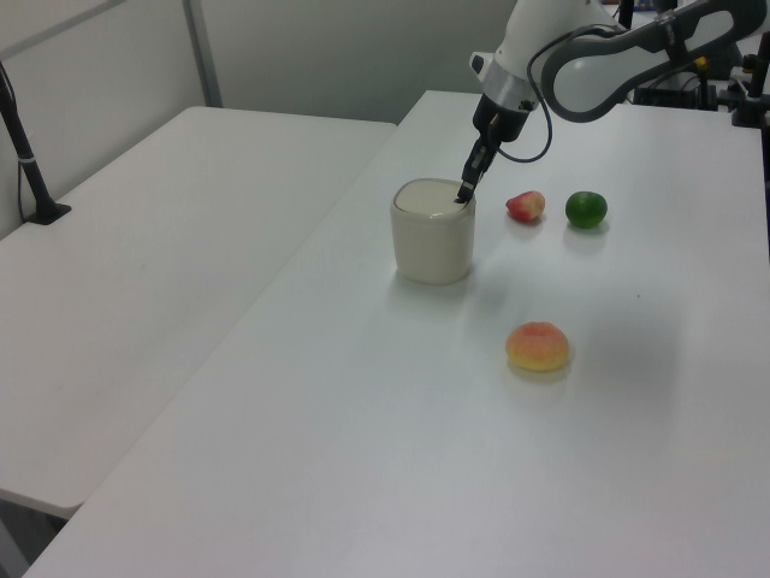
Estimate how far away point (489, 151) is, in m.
1.08
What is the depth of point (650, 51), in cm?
85.9
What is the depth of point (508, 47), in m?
1.00
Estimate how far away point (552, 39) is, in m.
0.97
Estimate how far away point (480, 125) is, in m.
1.07
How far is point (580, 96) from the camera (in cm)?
89.8
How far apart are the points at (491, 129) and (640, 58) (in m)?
0.25
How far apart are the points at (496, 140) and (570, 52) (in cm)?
20.5
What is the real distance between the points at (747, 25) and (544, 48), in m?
0.25
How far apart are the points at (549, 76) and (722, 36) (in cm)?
19.8
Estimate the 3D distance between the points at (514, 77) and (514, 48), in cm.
3.8
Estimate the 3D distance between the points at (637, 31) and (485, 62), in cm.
24.8
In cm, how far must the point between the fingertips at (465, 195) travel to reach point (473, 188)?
2.6
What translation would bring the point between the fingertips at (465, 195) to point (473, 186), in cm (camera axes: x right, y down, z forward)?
1.1, -1.2, -2.4
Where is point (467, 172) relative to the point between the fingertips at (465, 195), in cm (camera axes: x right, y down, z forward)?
-0.5, -2.5, -7.9
